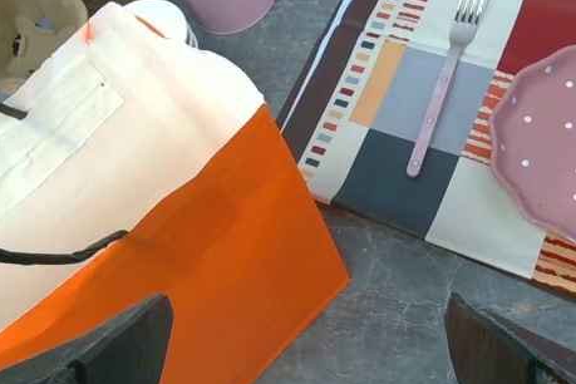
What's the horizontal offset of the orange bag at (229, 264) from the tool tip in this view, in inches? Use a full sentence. Lining my fingers up with the orange bag at (229, 264) takes a sideways move of 1.7 in to the left.
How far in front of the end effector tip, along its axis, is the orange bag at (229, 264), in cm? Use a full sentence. Counting only the direction the gripper points, the orange bag at (229, 264) is ahead of the jaw tips by 7.8 cm.
